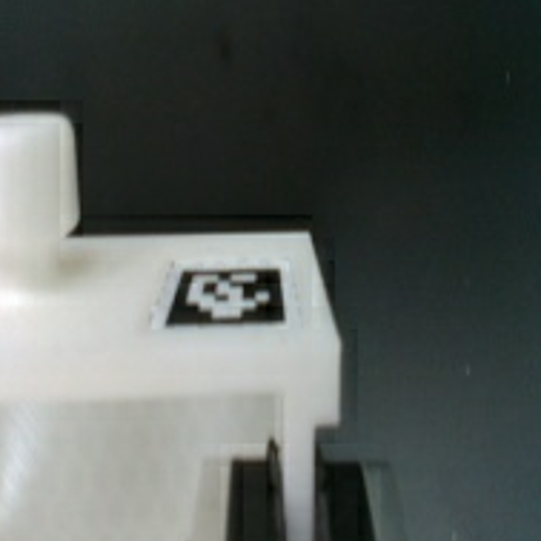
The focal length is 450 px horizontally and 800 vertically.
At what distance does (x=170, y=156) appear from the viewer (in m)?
0.125

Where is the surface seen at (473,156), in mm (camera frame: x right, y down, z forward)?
(55, -17, 122)

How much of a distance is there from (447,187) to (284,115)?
4.6 cm

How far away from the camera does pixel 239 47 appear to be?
12.1 cm

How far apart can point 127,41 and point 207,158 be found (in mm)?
28

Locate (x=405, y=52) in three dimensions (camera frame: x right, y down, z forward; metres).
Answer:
(0.036, -0.032, 0.119)

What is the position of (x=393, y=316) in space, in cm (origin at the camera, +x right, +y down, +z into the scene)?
(3.5, 0.7, 12.8)

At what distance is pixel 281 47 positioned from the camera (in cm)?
12.1

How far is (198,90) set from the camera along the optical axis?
122 millimetres

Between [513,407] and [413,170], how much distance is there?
0.160ft

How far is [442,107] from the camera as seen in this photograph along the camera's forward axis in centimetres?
12.1

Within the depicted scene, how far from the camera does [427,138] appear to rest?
0.122 m

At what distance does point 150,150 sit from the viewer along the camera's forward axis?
0.125m

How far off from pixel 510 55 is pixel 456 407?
5.6 cm

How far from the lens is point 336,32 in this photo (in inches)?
4.70

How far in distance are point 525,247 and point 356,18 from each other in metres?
0.059

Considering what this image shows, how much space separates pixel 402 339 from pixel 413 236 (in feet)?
0.055

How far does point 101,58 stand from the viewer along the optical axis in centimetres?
12.3
